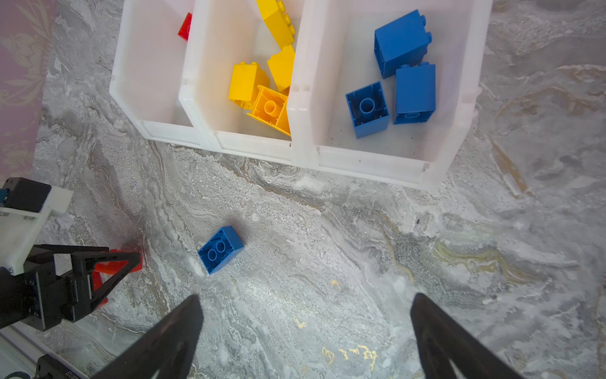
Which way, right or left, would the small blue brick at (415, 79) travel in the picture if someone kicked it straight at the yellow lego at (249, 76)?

left

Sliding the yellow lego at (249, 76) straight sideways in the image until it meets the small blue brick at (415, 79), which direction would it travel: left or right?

right

